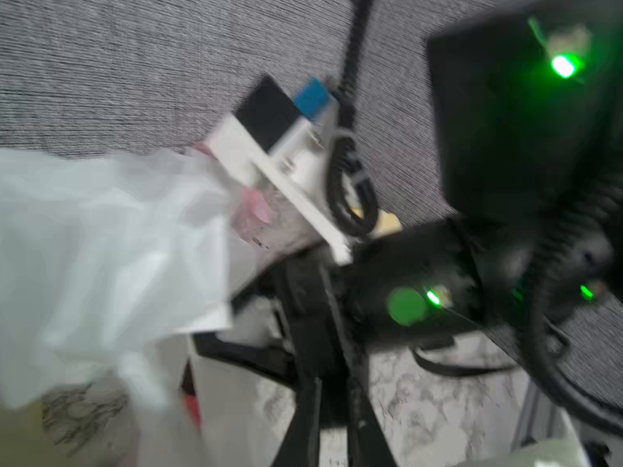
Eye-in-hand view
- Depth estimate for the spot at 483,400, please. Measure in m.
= 0.428
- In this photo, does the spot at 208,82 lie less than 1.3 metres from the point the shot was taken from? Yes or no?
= Yes.
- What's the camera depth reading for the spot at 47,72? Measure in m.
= 0.394
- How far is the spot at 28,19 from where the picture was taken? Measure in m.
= 0.360
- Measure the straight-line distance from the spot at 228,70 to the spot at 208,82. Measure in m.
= 0.046
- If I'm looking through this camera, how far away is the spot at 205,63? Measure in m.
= 0.501
